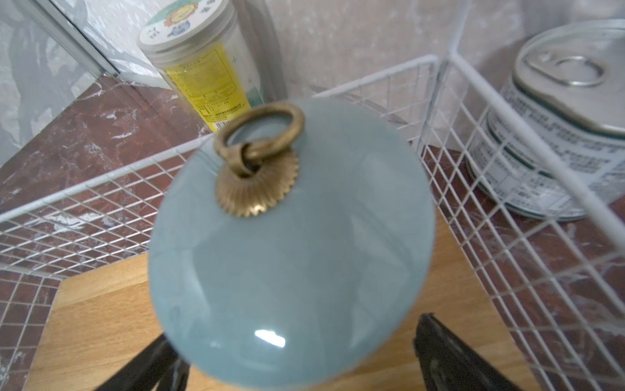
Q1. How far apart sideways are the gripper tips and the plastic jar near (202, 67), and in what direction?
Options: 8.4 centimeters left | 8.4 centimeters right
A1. 8.4 centimeters left

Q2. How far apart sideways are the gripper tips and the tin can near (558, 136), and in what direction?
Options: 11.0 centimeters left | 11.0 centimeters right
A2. 11.0 centimeters right

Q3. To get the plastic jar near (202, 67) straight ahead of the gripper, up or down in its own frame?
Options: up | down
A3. up

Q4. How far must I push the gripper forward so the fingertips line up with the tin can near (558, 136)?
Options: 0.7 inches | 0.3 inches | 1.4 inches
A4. 1.4 inches

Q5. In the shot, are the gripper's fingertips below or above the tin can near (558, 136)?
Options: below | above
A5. below

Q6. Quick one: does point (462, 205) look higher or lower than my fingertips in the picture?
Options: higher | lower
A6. higher

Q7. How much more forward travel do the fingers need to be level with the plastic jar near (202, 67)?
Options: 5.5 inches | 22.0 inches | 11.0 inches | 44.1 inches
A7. 5.5 inches

